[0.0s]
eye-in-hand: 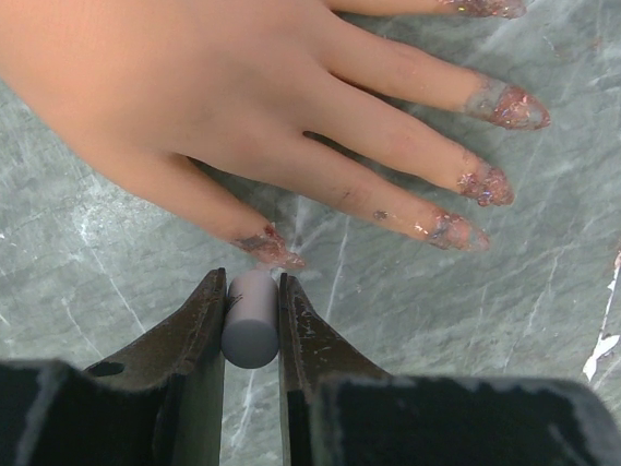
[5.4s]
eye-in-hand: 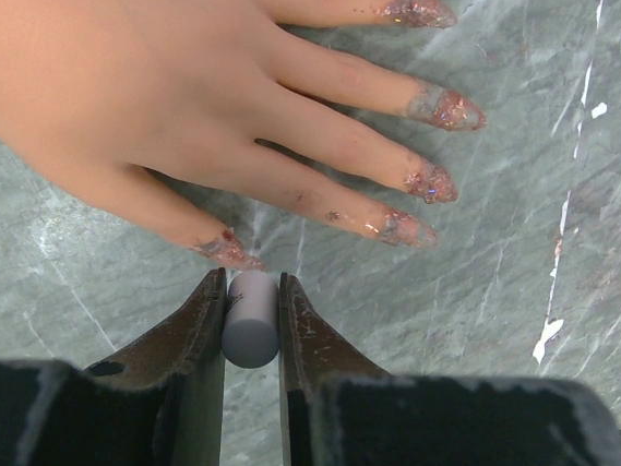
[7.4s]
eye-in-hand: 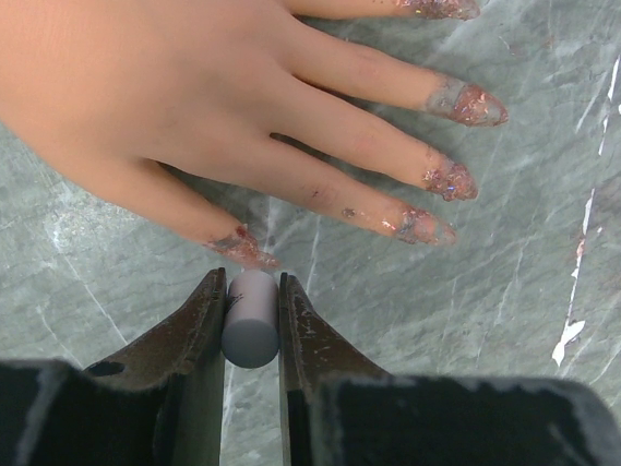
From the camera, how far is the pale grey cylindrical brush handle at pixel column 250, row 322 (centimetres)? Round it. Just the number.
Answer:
12
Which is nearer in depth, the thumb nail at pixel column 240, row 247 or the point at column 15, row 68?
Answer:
point at column 15, row 68
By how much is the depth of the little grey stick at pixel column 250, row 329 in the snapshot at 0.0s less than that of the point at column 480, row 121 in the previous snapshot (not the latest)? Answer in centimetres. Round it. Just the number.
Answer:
6
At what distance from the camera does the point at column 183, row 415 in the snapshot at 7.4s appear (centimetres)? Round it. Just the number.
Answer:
7
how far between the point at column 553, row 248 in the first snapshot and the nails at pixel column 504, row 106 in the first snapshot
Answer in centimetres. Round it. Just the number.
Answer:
9
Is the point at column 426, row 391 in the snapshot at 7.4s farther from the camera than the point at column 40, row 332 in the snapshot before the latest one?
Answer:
No
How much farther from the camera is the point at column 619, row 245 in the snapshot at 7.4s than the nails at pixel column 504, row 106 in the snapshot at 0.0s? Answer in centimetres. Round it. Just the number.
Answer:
9
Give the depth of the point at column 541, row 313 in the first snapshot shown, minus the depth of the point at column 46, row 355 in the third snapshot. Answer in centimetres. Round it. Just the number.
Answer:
5
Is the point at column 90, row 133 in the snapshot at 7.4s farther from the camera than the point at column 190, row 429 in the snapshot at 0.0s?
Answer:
Yes
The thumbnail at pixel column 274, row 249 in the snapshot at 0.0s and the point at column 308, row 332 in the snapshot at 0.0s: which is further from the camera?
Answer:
thumbnail at pixel column 274, row 249 in the snapshot at 0.0s
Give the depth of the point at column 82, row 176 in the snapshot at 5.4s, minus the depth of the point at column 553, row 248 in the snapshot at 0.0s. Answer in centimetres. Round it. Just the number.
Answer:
-8
